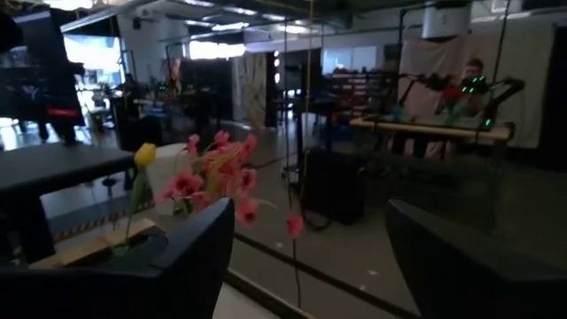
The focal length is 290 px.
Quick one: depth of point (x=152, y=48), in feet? Roughly 16.0 ft.
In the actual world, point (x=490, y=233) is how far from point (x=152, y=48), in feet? Roughly 17.4 ft.
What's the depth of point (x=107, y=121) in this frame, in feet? Roughly 13.9 ft.
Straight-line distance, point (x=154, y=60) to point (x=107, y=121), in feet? Roughly 4.5 ft.
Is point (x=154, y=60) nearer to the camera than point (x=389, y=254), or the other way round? Point (x=389, y=254).
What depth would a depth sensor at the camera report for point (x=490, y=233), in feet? Roughly 7.5 ft.
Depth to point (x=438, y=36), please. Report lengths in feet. Roughly 11.4 ft.
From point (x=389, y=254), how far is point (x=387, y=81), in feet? Roughly 6.2 ft.
